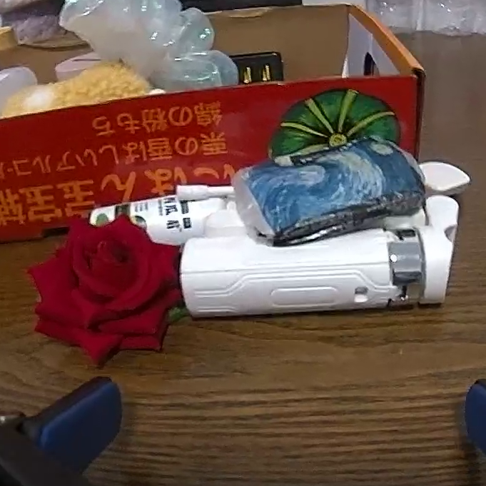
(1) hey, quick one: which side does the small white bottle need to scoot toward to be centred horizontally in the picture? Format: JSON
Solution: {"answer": "right"}
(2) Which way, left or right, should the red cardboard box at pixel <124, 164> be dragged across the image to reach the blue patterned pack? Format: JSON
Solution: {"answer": "right"}
